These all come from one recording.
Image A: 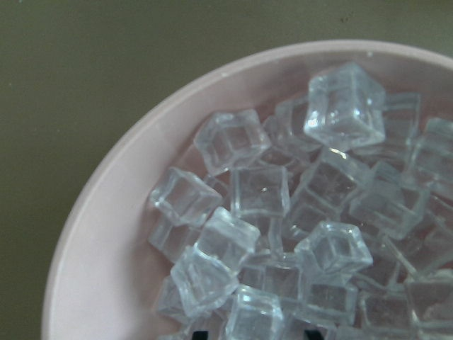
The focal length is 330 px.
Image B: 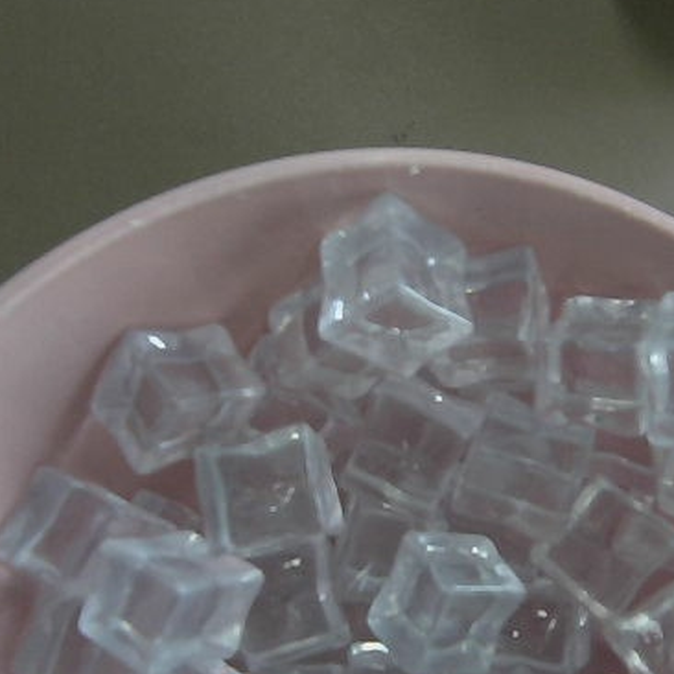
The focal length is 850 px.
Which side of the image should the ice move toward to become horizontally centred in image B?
Right.
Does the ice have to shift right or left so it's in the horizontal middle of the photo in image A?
Left.
